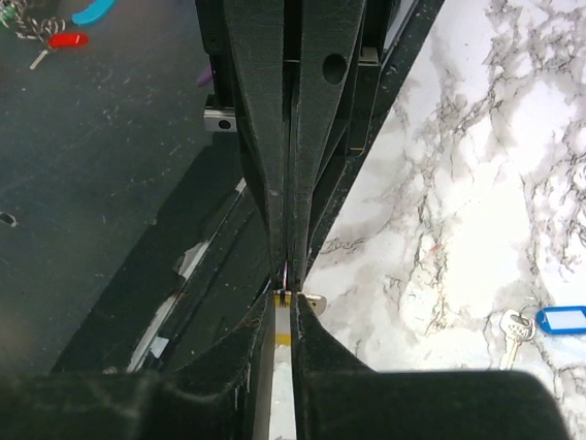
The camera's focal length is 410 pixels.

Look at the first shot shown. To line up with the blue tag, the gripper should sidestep right.
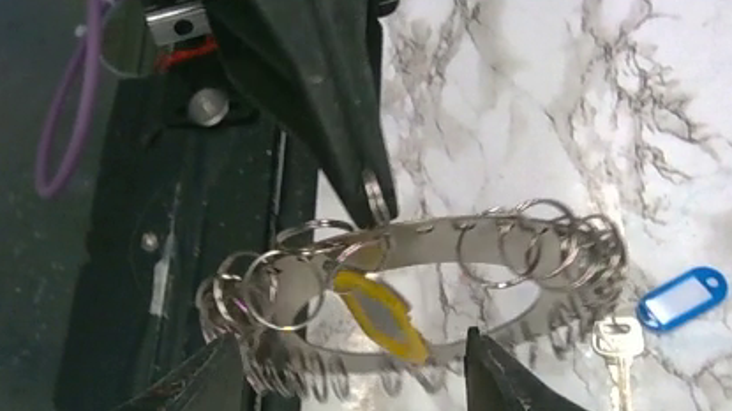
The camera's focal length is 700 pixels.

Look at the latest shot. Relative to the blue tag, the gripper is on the left.
